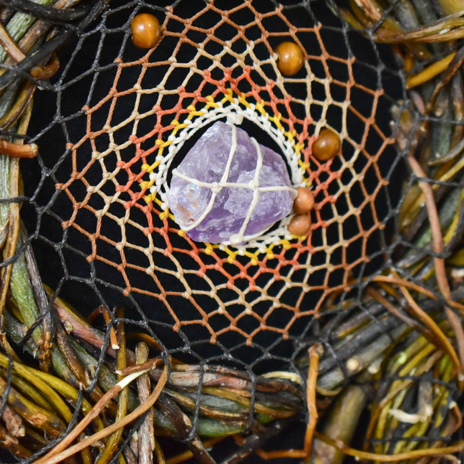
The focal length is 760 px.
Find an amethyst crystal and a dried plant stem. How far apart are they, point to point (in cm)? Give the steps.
Amethyst crystal: pixel (228, 196), depth ≈ 22.2 cm
Dried plant stem: pixel (310, 411), depth ≈ 23.8 cm
Offset in the image plane ≈ 7.1 cm
Depth offset = 23.8 − 22.2 = 1.6 cm
Distance = √(offset in the image plane² + depth offset²) = √(7.1² + 1.6²) = 7.3 cm
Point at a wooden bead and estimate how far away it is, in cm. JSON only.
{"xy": [145, 30], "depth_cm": 21.4}
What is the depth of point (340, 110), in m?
0.250
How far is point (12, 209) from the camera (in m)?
0.204
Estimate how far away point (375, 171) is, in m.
0.258
